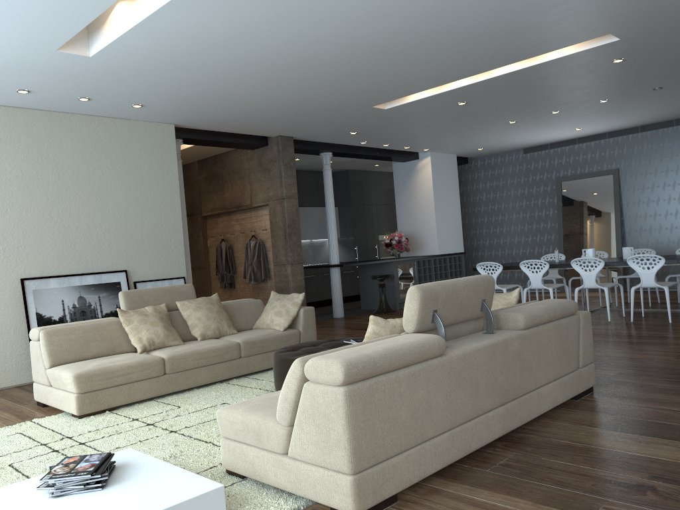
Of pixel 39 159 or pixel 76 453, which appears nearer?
pixel 76 453

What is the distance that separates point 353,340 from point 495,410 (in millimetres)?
1884

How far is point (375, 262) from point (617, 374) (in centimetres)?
595

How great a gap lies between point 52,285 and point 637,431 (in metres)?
5.86

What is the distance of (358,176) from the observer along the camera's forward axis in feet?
44.4

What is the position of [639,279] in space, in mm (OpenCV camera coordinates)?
(5515, 458, 10832)

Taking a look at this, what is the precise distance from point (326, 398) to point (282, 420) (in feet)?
1.10

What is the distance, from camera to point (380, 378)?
2623 millimetres

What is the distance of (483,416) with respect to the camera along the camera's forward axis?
3.19m

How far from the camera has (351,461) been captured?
8.09 feet

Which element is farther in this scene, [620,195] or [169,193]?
[620,195]

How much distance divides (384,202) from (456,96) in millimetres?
6754

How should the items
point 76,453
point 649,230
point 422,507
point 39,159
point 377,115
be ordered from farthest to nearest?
1. point 649,230
2. point 377,115
3. point 39,159
4. point 76,453
5. point 422,507

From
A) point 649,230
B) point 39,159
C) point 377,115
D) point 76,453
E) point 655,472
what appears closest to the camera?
point 655,472

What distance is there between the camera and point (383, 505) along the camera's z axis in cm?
261

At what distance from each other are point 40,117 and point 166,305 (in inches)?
106

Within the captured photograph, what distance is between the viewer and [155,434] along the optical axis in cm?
399

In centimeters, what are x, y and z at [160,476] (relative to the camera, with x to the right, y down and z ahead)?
(-83, 102, 272)

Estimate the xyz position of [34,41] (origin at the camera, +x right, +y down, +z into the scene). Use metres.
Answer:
(-2.41, -1.68, 4.64)

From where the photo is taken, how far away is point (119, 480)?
2712 millimetres

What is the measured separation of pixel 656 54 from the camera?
20.7 feet

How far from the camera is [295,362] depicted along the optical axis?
8.79 ft
